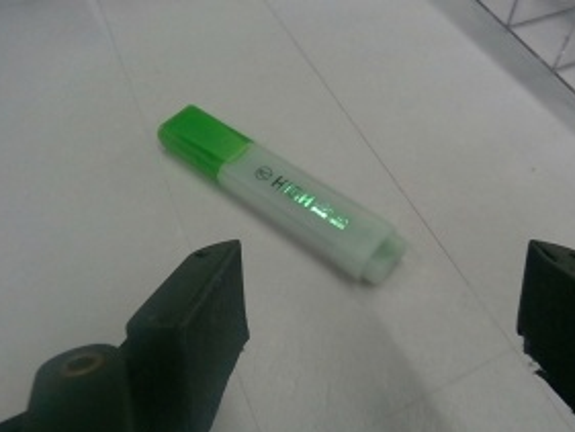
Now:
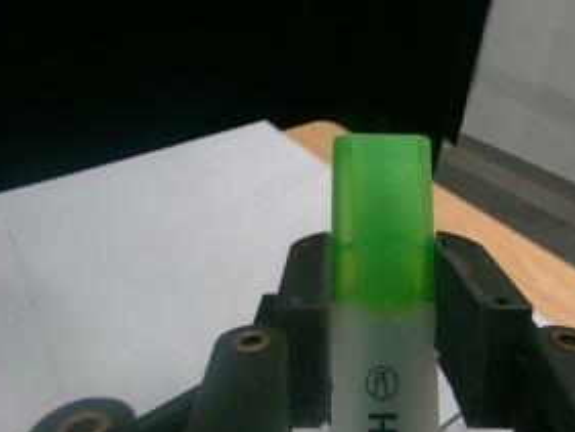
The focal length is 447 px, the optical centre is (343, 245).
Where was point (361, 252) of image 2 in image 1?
moved
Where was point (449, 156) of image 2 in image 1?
out of view
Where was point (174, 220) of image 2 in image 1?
out of view
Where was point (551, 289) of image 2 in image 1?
out of view
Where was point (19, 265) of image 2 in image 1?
out of view
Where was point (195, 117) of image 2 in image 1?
out of view
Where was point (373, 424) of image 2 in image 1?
moved
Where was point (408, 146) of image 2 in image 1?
moved
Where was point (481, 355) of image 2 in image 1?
on the gripper
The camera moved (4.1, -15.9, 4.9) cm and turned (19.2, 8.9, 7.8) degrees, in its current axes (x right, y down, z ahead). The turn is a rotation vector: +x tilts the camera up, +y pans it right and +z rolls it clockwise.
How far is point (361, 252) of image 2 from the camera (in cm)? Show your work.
In image 1: it moved, so can't triangulate
Depth by eye ≈ 8.8 cm
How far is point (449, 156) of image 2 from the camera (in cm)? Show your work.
In image 1: out of view, so can't triangulate
Depth by eye ≈ 192.5 cm
